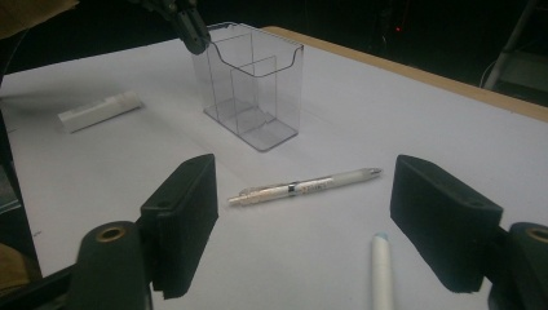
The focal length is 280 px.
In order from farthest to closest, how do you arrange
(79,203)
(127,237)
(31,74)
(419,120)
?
(31,74)
(419,120)
(79,203)
(127,237)

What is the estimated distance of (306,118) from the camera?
1.182 feet

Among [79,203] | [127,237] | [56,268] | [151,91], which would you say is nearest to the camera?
[127,237]

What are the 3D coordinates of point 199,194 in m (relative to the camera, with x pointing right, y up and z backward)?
(-0.021, -0.011, -0.078)

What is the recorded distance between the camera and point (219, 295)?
0.185 metres

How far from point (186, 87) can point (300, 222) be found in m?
0.300

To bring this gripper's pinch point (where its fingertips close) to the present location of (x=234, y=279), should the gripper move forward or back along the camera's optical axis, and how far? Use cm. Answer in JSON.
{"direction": "forward", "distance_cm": 8.1}

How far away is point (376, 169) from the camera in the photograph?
0.270 m

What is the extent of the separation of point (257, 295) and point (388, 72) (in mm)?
420

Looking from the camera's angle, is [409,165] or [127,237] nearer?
[127,237]

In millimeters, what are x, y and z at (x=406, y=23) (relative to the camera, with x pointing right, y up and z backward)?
(870, 859, -1832)

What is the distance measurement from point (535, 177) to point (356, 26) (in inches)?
59.07

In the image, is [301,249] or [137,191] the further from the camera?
[137,191]

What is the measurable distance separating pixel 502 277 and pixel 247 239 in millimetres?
176

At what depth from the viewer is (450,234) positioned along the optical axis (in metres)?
0.072

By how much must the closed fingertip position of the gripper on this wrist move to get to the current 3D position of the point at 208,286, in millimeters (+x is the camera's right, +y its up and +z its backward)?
(-53, -82, -77)

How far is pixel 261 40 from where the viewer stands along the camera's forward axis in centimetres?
31.0

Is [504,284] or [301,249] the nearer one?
[504,284]

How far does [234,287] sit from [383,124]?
0.259 metres

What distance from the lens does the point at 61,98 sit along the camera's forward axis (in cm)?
40.1

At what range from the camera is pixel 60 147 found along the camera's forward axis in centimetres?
31.0

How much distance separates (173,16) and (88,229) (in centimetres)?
21.6

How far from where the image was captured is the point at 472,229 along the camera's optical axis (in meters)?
0.067

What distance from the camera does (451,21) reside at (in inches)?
61.70

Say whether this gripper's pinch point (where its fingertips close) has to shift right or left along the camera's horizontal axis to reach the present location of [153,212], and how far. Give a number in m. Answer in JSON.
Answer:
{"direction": "left", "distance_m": 0.037}

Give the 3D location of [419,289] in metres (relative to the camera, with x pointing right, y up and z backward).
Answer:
(0.097, -0.091, -0.186)

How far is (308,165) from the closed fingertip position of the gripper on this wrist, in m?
0.176
